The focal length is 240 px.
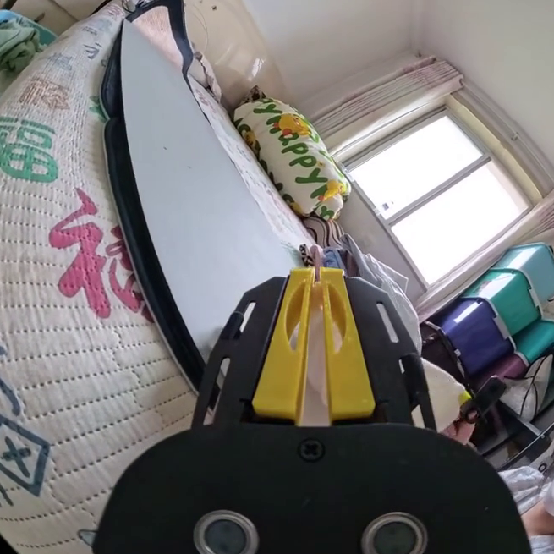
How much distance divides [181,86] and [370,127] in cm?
184.1

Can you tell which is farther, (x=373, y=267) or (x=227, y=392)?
(x=373, y=267)

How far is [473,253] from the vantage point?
1678mm

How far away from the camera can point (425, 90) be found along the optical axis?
164.3 centimetres

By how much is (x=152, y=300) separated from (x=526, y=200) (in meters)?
3.030

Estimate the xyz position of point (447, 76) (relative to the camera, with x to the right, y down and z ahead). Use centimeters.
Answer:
(176.6, -221.8, 153.2)

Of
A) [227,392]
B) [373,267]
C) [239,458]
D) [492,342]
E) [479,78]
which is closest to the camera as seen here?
[239,458]

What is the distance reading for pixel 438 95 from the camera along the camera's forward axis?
169.1 centimetres

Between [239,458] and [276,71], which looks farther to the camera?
[276,71]

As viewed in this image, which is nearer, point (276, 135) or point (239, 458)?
point (239, 458)

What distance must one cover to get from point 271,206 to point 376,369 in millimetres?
884

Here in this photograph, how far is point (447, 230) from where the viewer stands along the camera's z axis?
1.846 metres

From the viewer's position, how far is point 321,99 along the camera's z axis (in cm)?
205.6

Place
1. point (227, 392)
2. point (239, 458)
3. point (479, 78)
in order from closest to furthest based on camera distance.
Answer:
1. point (239, 458)
2. point (227, 392)
3. point (479, 78)

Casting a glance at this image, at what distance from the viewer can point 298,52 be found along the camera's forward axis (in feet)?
5.436

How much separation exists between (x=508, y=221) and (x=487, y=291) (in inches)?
45.68

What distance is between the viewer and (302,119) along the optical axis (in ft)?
5.257

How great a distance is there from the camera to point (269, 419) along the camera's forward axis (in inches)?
2.54

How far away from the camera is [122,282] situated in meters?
0.170

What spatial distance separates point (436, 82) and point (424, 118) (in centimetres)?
46.1

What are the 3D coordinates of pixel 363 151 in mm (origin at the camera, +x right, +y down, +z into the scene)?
(882, -1338, 2182)

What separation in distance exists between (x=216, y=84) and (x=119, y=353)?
1848 mm

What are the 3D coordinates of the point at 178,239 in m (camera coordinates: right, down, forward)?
(-0.109, -0.039, 0.249)
